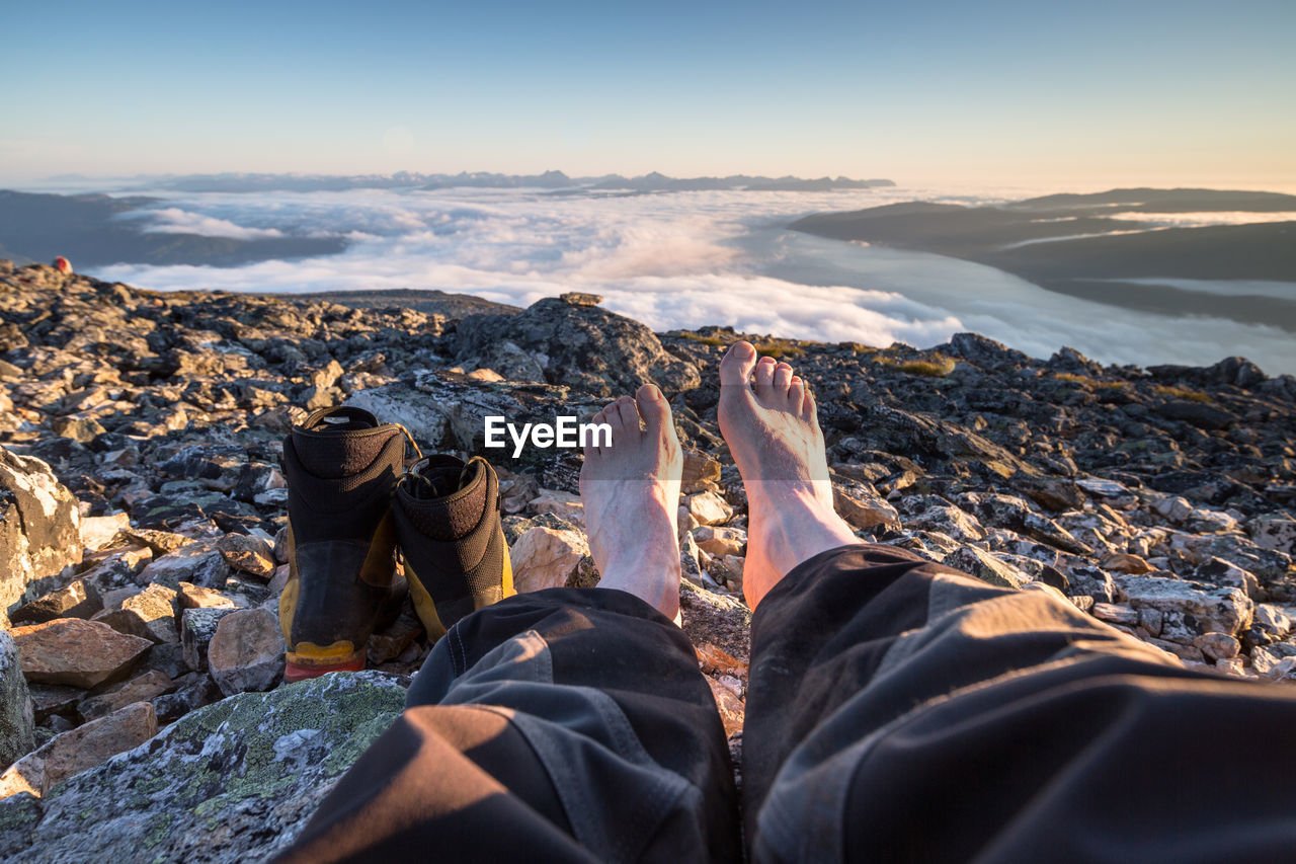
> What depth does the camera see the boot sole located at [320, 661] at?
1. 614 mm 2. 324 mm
1. 614 mm
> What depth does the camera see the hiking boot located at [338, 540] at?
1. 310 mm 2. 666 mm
2. 666 mm
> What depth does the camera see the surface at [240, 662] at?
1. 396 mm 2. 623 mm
2. 623 mm
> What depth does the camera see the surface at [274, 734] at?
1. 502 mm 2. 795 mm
1. 502 mm
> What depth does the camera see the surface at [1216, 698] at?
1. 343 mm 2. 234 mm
1. 343 mm
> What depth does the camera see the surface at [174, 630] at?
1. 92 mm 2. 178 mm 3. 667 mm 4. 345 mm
3. 667 mm
